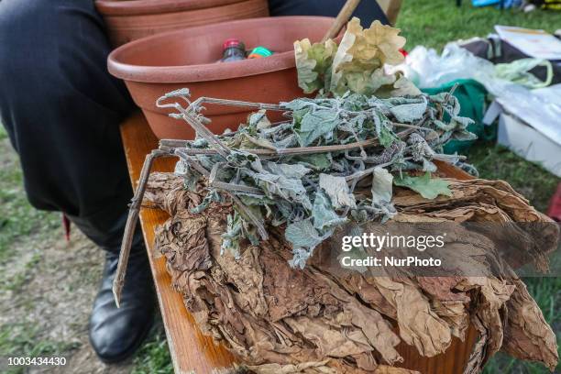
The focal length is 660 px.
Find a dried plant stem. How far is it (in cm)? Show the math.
Location: (133, 223)
Endpoints: (116, 303), (155, 149)
Size in the image = sqrt((155 - 116)^2 + (303 - 149)^2) = 159 px
Physical size: about 16.2 cm
Depth = focal length * physical size / size in the image = 660 * 16.2 / 159 = 67.2 cm
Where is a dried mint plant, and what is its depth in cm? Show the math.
Location: (323, 145)
Endpoints: (141, 192), (455, 98)
Size in the image = sqrt((455 - 141)^2 + (192 - 98)^2) = 328 px
Physical size: about 34.4 cm
Depth = focal length * physical size / size in the image = 660 * 34.4 / 328 = 69.2 cm
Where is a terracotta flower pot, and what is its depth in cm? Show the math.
Location: (211, 75)
Endpoints: (128, 86), (332, 22)
Size in the image = sqrt((332 - 128)^2 + (86 - 22)^2) = 214 px
Physical size: about 28.4 cm
Depth = focal length * physical size / size in the image = 660 * 28.4 / 214 = 87.6 cm
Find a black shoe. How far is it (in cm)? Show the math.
Location: (130, 313)
Endpoints: (109, 362), (138, 250)
Size in the image = sqrt((138 - 109)^2 + (362 - 250)^2) = 116 px
Physical size: about 21.2 cm
Depth = focal length * physical size / size in the image = 660 * 21.2 / 116 = 120.6 cm
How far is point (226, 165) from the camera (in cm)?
64.0
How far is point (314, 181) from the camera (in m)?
0.671
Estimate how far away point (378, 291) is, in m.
0.658
